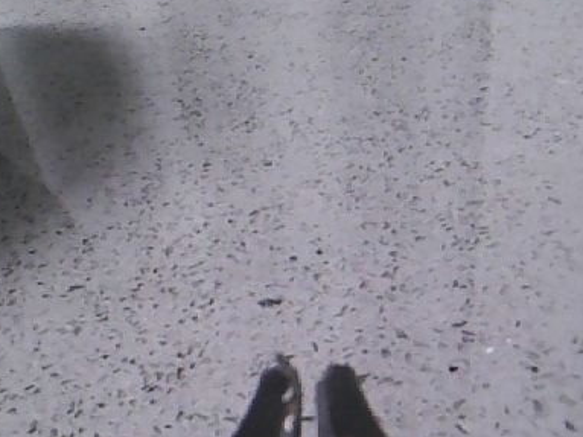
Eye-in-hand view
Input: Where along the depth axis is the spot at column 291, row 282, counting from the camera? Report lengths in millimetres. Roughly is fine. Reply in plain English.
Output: The spot at column 291, row 282 is at a depth of 200mm.
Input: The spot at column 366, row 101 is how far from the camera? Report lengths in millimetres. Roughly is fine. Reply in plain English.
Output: The spot at column 366, row 101 appears at a camera distance of 273mm.
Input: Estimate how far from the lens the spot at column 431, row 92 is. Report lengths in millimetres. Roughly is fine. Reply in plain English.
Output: The image puts the spot at column 431, row 92 at a depth of 273mm.
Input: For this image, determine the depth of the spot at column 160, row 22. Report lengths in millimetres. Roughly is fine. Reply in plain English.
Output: The distance between the camera and the spot at column 160, row 22 comes out to 352mm.
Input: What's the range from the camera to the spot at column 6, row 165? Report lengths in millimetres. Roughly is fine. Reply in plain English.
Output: The spot at column 6, row 165 is at a depth of 262mm.
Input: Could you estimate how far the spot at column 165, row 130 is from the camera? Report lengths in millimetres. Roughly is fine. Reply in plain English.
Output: The image puts the spot at column 165, row 130 at a depth of 271mm.
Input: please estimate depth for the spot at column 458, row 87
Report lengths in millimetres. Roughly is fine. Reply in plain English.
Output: The spot at column 458, row 87 is at a depth of 274mm.
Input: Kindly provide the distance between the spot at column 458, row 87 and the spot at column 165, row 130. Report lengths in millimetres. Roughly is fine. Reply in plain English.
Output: In the real scene, the spot at column 458, row 87 and the spot at column 165, row 130 are separated by 109mm, point to point.
